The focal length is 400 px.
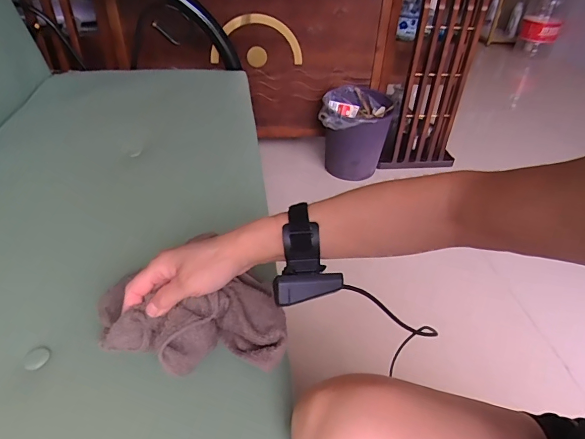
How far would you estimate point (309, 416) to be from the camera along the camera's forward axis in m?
0.327

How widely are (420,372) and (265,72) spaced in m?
1.070

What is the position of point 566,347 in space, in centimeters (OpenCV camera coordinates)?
(62.3, 29.1, 88.1)

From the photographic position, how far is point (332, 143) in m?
1.398

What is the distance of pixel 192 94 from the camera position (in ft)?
3.386

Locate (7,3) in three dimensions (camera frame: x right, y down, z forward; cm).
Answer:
(-66.8, -50.8, 98.2)

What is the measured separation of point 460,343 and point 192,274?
0.815 meters

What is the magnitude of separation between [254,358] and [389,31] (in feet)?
4.250

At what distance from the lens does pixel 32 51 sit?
1030 mm

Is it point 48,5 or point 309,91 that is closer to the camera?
point 48,5

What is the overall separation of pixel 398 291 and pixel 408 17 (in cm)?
98.4

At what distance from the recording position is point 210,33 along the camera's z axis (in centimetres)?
114.4

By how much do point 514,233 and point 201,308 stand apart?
0.972 ft

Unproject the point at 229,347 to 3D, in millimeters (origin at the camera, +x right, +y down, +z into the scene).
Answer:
(-66, 135, 430)

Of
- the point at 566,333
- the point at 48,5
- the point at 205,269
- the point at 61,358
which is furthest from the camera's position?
the point at 48,5

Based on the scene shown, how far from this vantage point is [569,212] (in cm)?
26.6

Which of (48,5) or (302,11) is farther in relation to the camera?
(302,11)

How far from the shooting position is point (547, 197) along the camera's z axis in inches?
11.01

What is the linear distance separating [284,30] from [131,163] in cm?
80.3

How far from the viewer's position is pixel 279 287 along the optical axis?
402 mm

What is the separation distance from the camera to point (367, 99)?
145.2 cm

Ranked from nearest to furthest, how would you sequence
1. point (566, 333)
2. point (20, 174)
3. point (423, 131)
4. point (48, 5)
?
point (20, 174)
point (566, 333)
point (48, 5)
point (423, 131)

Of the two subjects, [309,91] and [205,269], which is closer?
[205,269]
